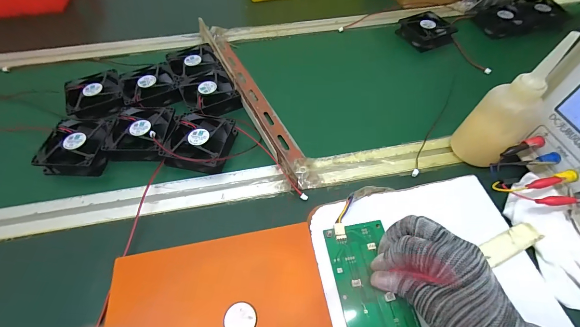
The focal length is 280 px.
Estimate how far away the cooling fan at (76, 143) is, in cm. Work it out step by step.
Endpoints: (31, 160), (108, 160)
Physical span ≈ 10.5 cm
Apparent span = 108 - 31 = 77 px
Depth = focal length · physical span / apparent span = 280 · 10.5 / 77 = 38.2 cm
